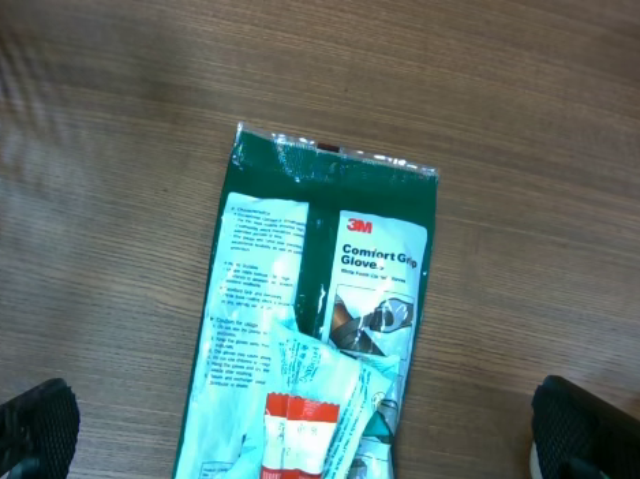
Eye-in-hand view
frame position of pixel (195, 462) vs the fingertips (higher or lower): Lower
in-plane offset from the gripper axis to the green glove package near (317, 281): Right 0.005 m, down 0.064 m
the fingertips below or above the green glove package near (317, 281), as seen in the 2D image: Below
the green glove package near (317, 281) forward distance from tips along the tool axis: 0.160 m
